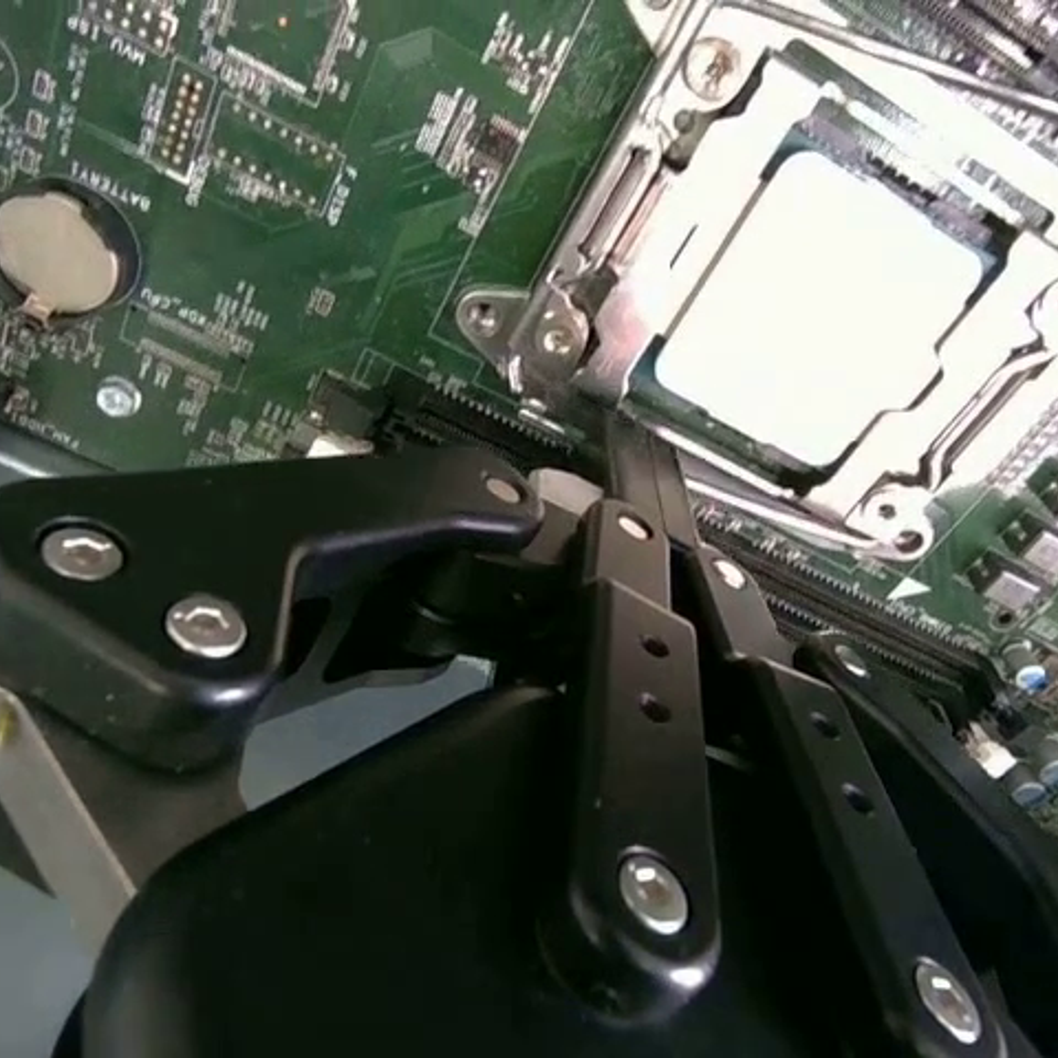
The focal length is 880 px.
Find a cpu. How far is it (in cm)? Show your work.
Position in the image: (818, 298)
Opposite edges: (747, 436), (902, 200)
Size in the image = sqrt((902 - 747)^2 + (436 - 200)^2) = 282 px
Actual size: about 4.4 cm
Distance from the camera = focal length * actual size / size in the image = 880 * 4.4 / 282 = 13.7 cm
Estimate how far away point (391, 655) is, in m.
0.108
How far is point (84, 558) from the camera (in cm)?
7.2
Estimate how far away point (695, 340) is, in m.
0.144
